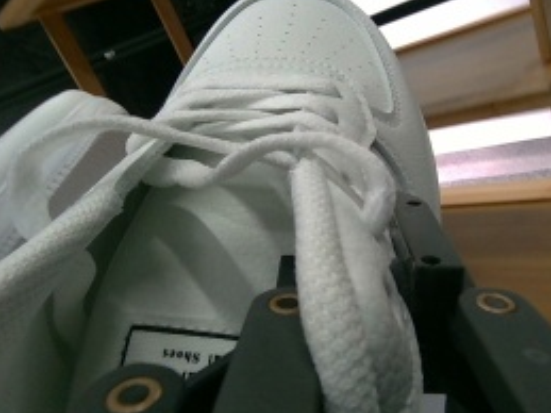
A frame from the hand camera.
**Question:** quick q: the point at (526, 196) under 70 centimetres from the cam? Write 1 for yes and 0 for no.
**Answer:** 1

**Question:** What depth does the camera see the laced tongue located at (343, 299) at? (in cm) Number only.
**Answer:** 6.6

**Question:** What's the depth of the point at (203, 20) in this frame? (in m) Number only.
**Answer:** 1.561

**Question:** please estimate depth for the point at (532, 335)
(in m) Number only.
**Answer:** 0.062

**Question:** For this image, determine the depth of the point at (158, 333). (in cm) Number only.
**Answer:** 12.6

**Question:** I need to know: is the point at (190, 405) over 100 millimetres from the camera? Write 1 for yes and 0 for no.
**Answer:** 0

